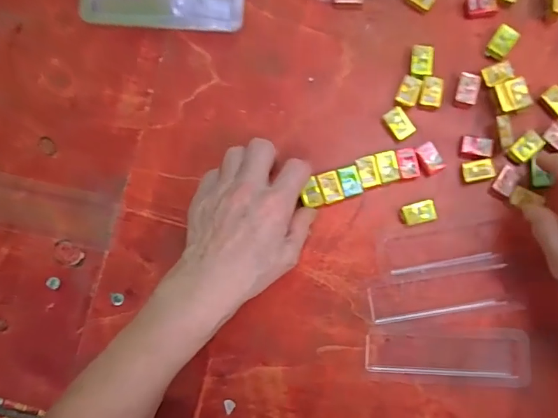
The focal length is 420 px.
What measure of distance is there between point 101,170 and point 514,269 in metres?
0.36

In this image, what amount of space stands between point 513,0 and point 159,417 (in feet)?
1.50

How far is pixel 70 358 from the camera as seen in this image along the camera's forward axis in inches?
14.48

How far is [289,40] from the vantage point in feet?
1.27

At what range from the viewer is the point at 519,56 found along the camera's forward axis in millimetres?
368

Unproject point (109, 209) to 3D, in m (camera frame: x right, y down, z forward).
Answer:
(-0.145, 0.002, 0.384)

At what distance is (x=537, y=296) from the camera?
0.33m

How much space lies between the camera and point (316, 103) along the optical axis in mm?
382

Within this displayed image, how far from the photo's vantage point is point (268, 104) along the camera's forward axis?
0.39 metres

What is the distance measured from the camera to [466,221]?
13.57 inches

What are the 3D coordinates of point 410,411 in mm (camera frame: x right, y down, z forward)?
(109, 169, 327)

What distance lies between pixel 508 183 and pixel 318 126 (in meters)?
0.17

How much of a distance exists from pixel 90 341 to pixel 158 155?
0.17 metres

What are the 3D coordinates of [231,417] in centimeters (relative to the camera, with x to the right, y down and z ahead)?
(-4.0, 17.6, 34.4)

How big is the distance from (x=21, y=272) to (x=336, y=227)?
10.90 inches

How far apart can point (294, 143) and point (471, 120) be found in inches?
6.07

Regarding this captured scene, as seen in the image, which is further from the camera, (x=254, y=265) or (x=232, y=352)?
(x=232, y=352)

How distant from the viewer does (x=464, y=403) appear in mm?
316

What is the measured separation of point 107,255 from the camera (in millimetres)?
378

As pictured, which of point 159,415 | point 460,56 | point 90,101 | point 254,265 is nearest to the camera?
point 254,265

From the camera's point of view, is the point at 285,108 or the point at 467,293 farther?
the point at 285,108

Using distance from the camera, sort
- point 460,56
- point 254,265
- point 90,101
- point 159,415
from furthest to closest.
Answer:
1. point 90,101
2. point 460,56
3. point 159,415
4. point 254,265

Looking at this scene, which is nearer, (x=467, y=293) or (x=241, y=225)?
(x=241, y=225)
